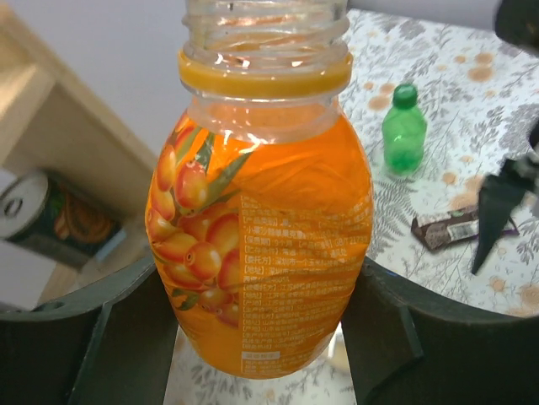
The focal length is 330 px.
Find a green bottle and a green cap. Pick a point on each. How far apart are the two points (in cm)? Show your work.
Green bottle: pixel (405, 122), depth: about 45.7 cm
Green cap: pixel (405, 94), depth: about 42.8 cm
Difference in the image plane: about 3.2 cm
Depth difference = 45.7 - 42.8 = 2.9 cm
Total distance = sqrt(difference in the image plane^2 + depth difference^2) = sqrt(3.2^2 + 2.9^2) = 4.3 cm
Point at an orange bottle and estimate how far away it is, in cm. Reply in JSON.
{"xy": [258, 210], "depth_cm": 7.7}
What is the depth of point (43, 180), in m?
0.318
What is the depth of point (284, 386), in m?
0.455
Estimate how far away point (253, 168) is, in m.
0.072
